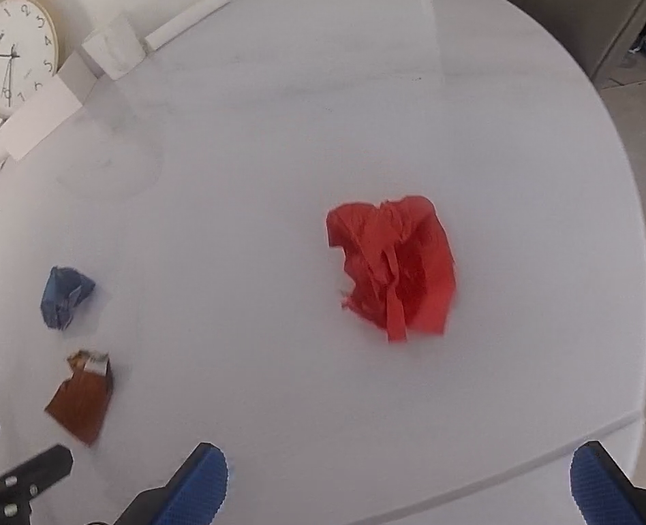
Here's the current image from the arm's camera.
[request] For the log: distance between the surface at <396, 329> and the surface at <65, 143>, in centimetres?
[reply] ~62.2cm
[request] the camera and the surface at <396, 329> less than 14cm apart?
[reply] no
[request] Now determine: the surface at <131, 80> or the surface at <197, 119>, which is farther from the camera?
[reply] The surface at <131, 80> is deeper.
